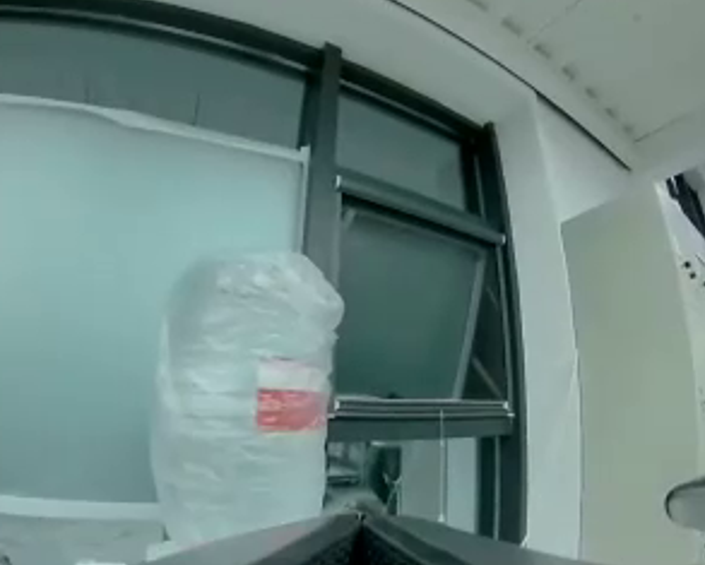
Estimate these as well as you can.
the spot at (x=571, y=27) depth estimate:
1.6 m.
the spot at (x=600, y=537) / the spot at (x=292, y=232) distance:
1.5 m.
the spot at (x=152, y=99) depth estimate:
1.2 m.
